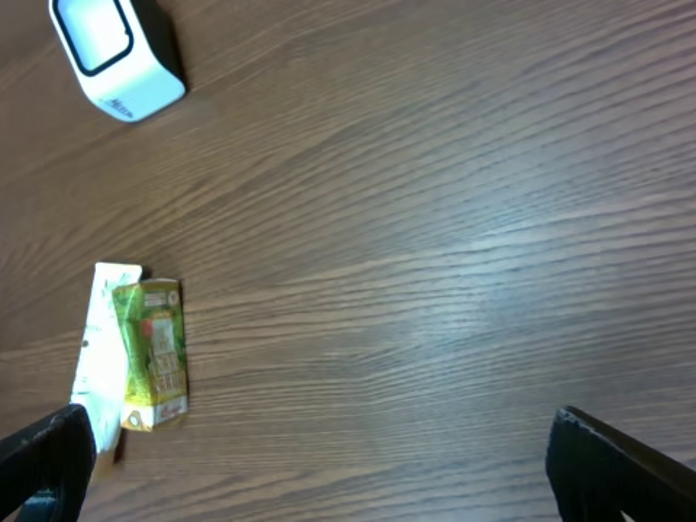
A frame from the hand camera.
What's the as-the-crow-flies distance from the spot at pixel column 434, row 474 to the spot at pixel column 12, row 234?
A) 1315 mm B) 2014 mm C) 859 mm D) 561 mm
D
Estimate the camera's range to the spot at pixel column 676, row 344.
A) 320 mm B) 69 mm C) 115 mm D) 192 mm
A
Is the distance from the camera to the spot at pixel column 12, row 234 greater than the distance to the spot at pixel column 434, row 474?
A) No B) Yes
B
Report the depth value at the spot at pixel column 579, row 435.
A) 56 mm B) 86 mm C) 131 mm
B
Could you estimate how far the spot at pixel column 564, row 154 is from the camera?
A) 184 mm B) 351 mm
B
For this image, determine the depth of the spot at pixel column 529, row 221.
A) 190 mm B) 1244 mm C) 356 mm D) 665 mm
C
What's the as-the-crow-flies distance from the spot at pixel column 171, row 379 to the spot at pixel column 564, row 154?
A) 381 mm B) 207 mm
A
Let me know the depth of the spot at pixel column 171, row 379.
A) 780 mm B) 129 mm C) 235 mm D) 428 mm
D
